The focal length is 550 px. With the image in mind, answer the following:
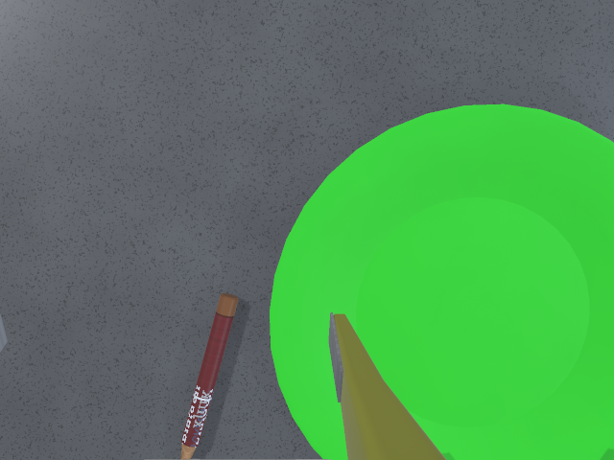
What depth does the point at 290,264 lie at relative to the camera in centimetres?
33.0

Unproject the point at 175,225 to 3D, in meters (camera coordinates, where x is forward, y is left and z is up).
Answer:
(0.344, 0.084, 0.003)

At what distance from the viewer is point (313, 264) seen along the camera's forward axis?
336 millimetres

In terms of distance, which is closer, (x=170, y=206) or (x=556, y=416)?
(x=170, y=206)

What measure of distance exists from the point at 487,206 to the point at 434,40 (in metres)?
0.109

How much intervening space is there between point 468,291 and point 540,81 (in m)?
0.139

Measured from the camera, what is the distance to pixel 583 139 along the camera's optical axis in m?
0.334

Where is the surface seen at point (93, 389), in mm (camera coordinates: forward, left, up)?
(351, 140, -104)

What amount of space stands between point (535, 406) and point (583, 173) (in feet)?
0.503

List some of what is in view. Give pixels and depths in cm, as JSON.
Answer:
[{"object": "marker", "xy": [208, 374], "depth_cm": 34.2}, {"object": "plate", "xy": [489, 287], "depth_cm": 35.7}]

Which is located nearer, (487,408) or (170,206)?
(170,206)

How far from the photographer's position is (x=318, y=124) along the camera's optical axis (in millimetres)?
344

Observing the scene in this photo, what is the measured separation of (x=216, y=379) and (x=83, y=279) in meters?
0.106

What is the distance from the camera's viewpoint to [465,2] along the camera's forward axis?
343 mm

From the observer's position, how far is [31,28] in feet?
1.071

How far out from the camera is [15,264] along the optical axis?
0.339 meters

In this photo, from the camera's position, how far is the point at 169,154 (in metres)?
0.339
